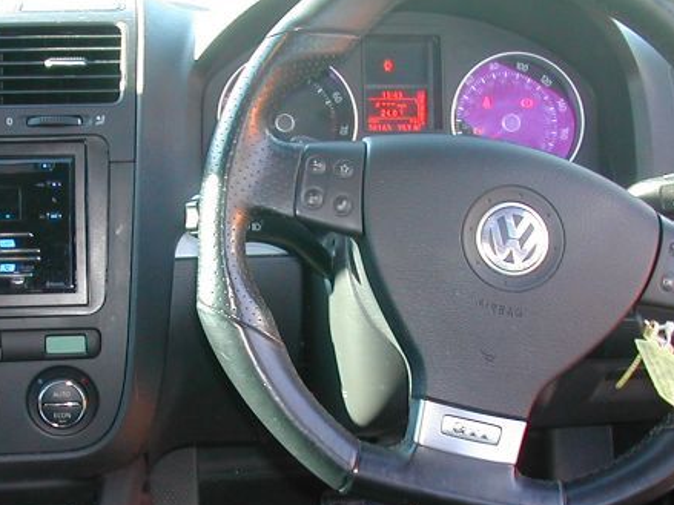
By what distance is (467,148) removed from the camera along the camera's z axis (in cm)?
128

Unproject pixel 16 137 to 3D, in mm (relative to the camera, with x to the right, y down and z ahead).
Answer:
(-469, -169, 1595)

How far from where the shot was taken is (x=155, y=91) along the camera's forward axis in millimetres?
1648

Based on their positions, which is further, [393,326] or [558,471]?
[558,471]

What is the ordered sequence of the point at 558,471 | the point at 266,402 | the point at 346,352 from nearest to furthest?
the point at 266,402, the point at 346,352, the point at 558,471

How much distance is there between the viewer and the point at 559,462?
7.55 ft

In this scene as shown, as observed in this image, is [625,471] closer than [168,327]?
Yes

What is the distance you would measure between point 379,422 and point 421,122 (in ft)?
1.65

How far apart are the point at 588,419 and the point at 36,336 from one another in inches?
39.3

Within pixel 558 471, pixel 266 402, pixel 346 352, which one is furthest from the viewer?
pixel 558 471

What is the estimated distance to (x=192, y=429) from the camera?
195cm

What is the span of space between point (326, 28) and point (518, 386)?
46 cm

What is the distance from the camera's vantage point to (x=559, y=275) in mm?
1277

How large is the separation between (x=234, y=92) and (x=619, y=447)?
4.66 ft

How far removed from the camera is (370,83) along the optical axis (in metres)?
1.77

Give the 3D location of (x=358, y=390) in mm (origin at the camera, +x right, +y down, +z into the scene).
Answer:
(30, 191, 1527)

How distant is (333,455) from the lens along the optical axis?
46.9 inches

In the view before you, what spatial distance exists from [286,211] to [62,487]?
777mm

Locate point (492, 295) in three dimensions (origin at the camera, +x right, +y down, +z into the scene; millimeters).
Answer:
(175, 49, 1267)

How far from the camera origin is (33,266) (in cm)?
160

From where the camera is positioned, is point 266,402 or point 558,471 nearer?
point 266,402

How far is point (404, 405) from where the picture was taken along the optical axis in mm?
1487

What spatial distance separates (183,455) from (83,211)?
86 cm
